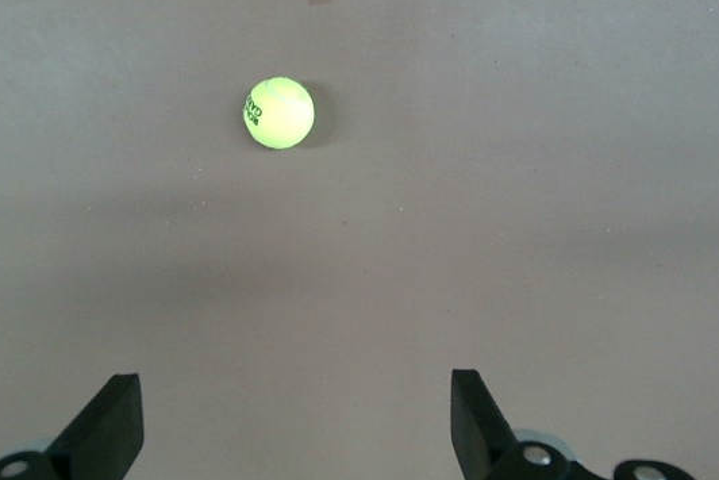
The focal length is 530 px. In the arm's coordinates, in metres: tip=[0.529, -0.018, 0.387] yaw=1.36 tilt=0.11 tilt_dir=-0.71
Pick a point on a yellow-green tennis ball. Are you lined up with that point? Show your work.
Yellow-green tennis ball: pixel (279, 106)
Going straight down, the gripper lands at: (343, 173)
Gap right in the picture ≈ -0.056 m
Gap up in the picture ≈ 0.074 m
Picture right, in the arm's axes = (cos(yaw), sin(yaw)) = (cos(1.36), sin(1.36)) = (0.209, 0.978)
Picture up, in the arm's axes = (-sin(yaw), cos(yaw)) = (-0.978, 0.209)
Move = gap right * picture right + gap up * picture up = -0.056 * (0.209, 0.978) + 0.074 * (-0.978, 0.209) = (-0.084, -0.039) m
Goal = tip + move = (0.529, -0.018) + (-0.084, -0.039) = (0.445, -0.057) m
Length of the move = sqrt((-0.084)^2 + (-0.039)^2) = 0.093 m
Lined up (within 0.02 m)? 0.093 >= 0.02, so no
